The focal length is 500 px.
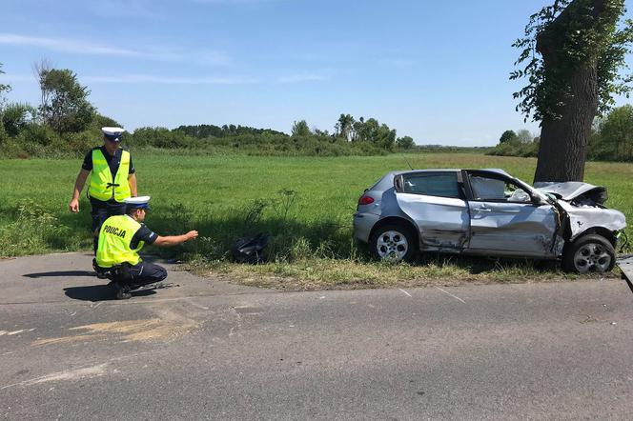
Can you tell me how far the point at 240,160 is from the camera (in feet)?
204

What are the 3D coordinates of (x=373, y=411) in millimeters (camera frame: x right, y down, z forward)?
(373, 1326, 3268)

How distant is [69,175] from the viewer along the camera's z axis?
27875 millimetres

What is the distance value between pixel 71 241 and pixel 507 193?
7294 millimetres

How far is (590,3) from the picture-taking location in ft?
26.9

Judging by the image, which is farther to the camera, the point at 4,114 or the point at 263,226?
the point at 4,114

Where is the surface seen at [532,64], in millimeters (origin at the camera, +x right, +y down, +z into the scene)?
(3839, -2602, 8836)

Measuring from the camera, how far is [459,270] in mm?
6867

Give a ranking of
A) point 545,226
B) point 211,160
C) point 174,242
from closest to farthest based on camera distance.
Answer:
point 174,242 → point 545,226 → point 211,160

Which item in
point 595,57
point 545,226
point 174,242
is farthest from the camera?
point 595,57

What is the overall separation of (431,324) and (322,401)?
6.18ft

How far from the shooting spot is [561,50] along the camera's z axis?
8.23 metres

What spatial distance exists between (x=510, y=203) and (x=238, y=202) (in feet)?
34.3

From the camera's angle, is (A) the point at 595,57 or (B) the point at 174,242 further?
(A) the point at 595,57

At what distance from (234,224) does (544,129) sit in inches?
233

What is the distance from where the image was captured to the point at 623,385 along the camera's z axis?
144 inches

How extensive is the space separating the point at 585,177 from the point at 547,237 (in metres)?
30.0

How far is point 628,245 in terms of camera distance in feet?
27.2

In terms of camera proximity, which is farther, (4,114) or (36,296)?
(4,114)

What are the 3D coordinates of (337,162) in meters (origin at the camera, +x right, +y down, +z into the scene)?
(2.74, -6.16, 63.56)

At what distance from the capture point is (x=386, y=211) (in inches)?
287

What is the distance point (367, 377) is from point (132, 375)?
178 centimetres

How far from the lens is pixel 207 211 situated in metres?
11.6
